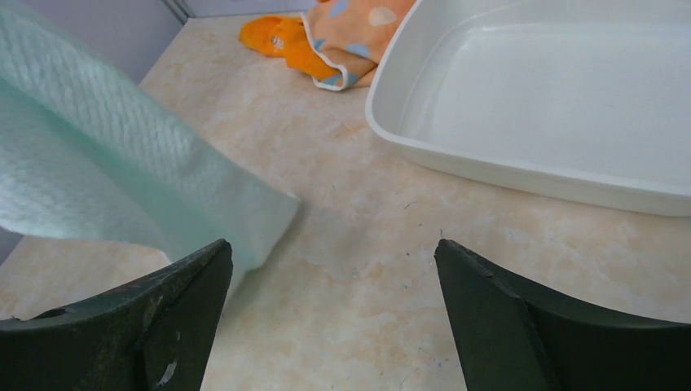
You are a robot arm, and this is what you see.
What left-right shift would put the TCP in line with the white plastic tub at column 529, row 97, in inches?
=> 8.5 in to the right.
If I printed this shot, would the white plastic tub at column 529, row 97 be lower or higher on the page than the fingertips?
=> Higher.
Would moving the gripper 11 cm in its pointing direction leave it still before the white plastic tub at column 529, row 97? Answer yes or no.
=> Yes.
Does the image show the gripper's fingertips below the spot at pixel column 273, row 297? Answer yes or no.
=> No.
